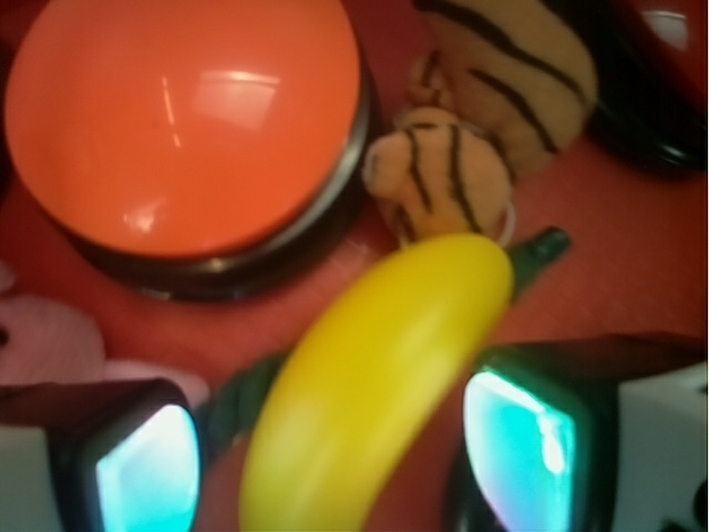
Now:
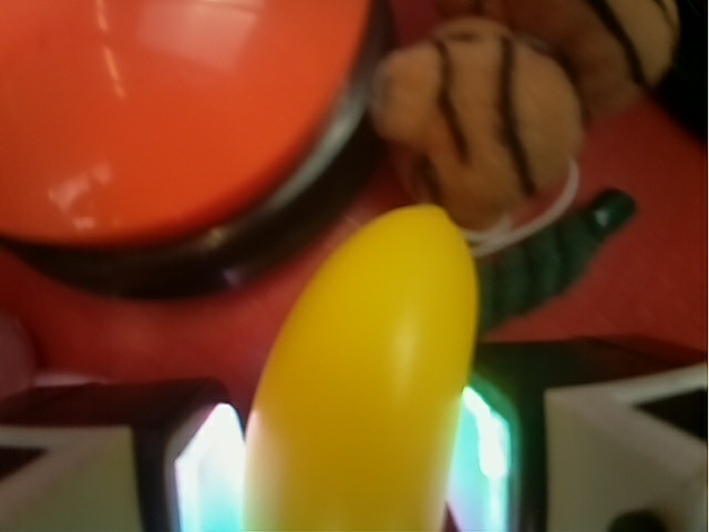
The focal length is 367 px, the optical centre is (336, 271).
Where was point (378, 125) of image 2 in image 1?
[368, 186]
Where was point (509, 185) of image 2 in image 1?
[460, 226]
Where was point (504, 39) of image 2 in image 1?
[453, 127]
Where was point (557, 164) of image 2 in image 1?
[494, 211]
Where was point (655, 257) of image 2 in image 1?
[590, 275]
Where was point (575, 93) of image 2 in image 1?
[504, 163]
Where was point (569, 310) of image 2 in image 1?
[520, 318]
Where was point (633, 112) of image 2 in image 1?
[571, 160]
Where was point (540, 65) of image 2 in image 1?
[478, 146]
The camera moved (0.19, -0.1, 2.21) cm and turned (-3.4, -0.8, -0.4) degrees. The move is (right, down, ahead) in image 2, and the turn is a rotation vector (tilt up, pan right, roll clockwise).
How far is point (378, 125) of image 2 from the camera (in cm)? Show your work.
Match in image 1: (368, 186)
Lens distortion: small
Corrected for the turn = (368, 186) rotated by (3.4, 0.8, 0.4) degrees = (374, 163)
Shift in y = 163 - 125 = 38 px
Pixels from centre = 163 - 271 = -108 px
Depth = (focal length * move down - pixels from centre * move ahead) / shift = (367 * (-0.1) - (-108) * 2.21) / 38 = (-36.7 - (-238.68)) / 38 = 201.98 / 38 = 5.3 cm
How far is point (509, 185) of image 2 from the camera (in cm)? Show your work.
Match in image 1: (460, 226)
Lens distortion: small
Corrected for the turn = (460, 226) rotated by (3.4, 0.8, 0.4) degrees = (467, 204)
Shift in x = 467 - 509 = -42 px
Pixels from centre = 467 - 336 = 131 px
Depth = (focal length * move right - pixels from centre * move ahead) / shift = (367 * 0.19 - 131 * 2.21) / (-42) = (69.73 - 289.51) / (-42) = -219.78 / (-42) = 5.2 cm
